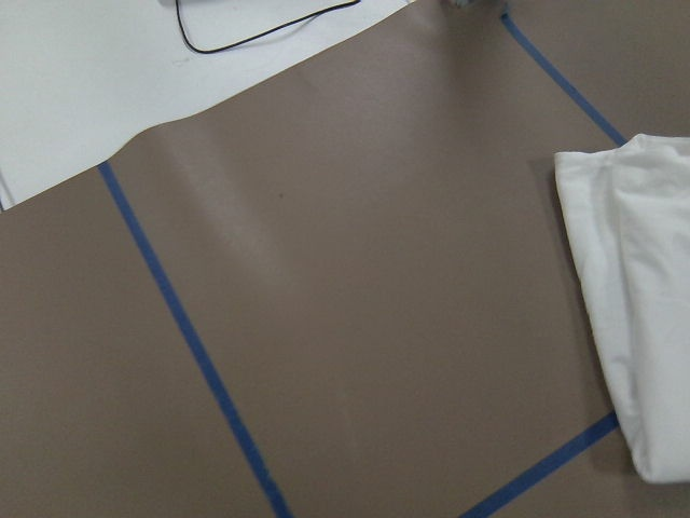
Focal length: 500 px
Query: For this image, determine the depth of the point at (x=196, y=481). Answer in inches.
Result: I'd say 13.7 inches.
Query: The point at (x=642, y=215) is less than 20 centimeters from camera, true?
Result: No.
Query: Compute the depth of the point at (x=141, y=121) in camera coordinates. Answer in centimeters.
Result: That's 58.8 centimeters.
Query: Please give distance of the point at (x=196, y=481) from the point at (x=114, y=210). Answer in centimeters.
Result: Roughly 23.1 centimeters.
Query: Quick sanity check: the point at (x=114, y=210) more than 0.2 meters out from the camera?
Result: Yes.
